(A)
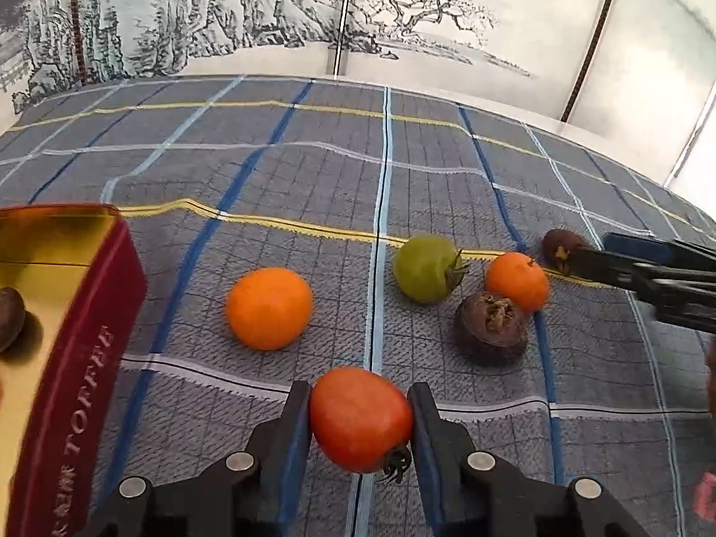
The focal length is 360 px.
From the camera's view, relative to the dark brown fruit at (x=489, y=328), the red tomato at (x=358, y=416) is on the left.
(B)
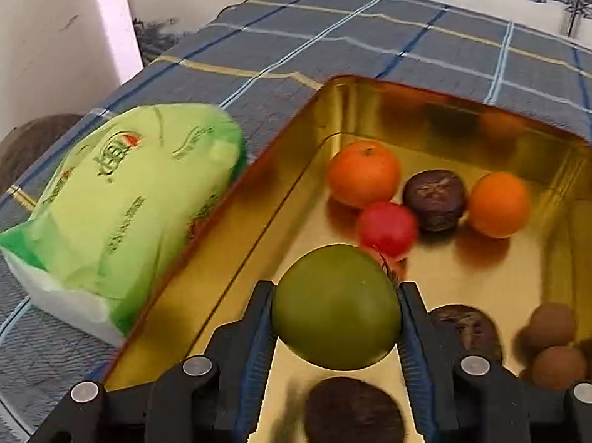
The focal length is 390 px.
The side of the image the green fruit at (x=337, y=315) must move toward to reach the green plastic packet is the left.
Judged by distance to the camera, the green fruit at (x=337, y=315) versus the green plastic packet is closer.
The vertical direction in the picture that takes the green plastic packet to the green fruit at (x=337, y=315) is down.
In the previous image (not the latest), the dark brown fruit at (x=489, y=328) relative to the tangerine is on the right.
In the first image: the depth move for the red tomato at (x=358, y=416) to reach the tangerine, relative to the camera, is farther
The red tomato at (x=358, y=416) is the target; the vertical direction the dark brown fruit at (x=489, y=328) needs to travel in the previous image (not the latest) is down.
